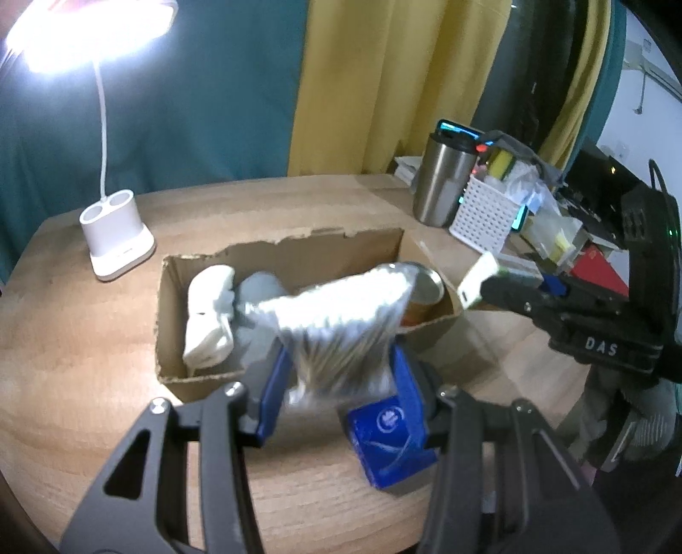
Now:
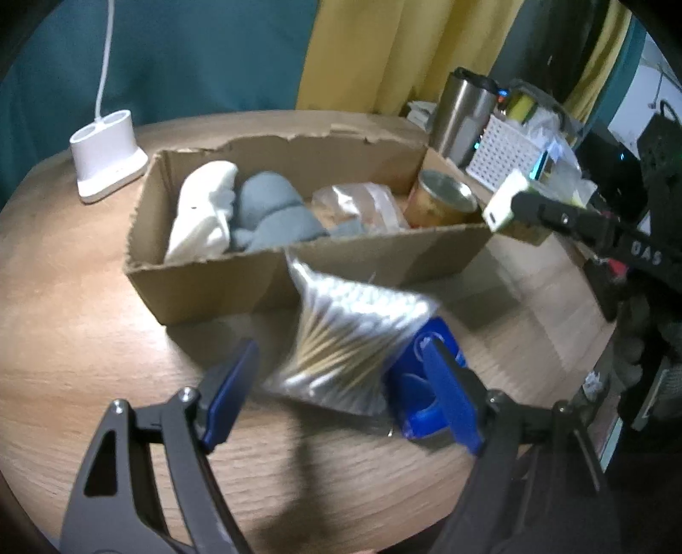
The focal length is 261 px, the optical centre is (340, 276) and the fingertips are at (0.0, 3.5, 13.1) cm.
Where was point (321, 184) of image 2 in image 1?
[307, 275]
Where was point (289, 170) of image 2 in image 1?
[278, 267]
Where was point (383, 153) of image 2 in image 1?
[362, 242]
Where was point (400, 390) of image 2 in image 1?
[369, 453]
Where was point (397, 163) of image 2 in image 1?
[376, 247]
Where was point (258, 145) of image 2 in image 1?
[249, 249]
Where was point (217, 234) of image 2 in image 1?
[223, 342]
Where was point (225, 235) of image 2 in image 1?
[230, 339]
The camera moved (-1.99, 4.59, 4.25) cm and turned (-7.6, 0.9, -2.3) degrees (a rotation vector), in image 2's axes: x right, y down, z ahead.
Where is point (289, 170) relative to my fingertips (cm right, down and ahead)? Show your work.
In image 1: (278, 267)
Lens distortion: too large to triangulate
Depth by eye ≈ 20.8 cm
Right of the camera ≈ -4.4 cm
Down from the camera ≈ -9.1 cm
Offset = (right, down, depth) − fingertips = (-4.4, -9.1, 20.8) − (0.0, 3.5, 13.1) = (-4.4, -12.6, 7.7) cm
Between the fingers? no
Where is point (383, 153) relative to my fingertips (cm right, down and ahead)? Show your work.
In image 1: (362, 242)
Lens distortion: too large to triangulate
Depth by eye ≈ 22.7 cm
Right of the camera ≈ 4.2 cm
Down from the camera ≈ -11.7 cm
Offset = (right, down, depth) − fingertips = (4.2, -11.7, 22.7) − (0.0, 3.5, 13.1) = (4.2, -15.2, 9.6) cm
Between the fingers? no
